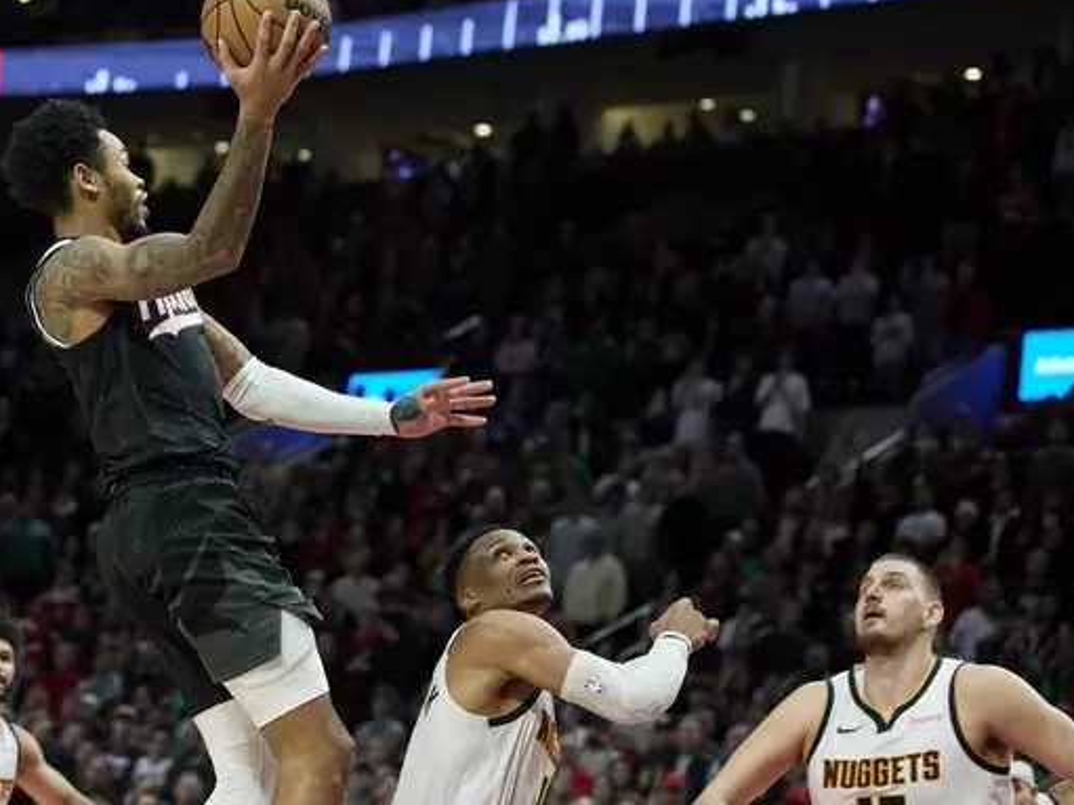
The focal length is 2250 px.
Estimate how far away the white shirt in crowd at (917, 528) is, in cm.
1196.1
